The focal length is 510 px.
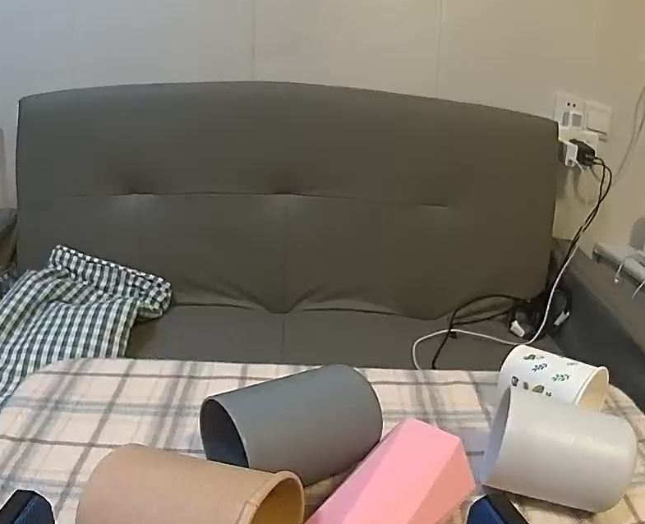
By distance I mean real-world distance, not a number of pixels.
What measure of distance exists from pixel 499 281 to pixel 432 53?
508 mm

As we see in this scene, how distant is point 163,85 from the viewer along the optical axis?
940mm

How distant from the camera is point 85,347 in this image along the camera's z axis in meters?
0.717

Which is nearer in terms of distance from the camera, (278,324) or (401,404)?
(401,404)

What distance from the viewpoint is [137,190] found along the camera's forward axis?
0.954 metres

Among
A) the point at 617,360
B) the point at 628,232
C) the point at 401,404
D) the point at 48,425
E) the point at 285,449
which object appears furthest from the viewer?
the point at 628,232

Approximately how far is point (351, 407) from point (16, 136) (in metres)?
1.080

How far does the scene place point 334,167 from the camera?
0.974 m

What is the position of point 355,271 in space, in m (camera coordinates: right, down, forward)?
(0.065, 0.018, 1.010)

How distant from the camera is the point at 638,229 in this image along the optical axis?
1.194 metres

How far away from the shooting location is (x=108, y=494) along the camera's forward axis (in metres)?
0.194

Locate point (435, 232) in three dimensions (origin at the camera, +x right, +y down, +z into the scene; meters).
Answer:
(0.229, -0.063, 1.008)

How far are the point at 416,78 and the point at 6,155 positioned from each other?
942 mm

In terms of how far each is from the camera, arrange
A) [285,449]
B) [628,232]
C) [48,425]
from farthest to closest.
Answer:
1. [628,232]
2. [48,425]
3. [285,449]

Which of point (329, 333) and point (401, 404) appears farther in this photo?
point (329, 333)

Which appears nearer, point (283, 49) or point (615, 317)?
point (615, 317)

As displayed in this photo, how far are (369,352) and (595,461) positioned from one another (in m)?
0.607

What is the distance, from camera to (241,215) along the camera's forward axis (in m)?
0.978

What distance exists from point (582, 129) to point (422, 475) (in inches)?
43.29

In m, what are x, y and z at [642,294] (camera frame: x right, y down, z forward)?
(0.742, 0.038, 0.999)

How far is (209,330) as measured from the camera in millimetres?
893

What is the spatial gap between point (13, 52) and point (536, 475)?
122.9 cm

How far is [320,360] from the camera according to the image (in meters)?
0.832
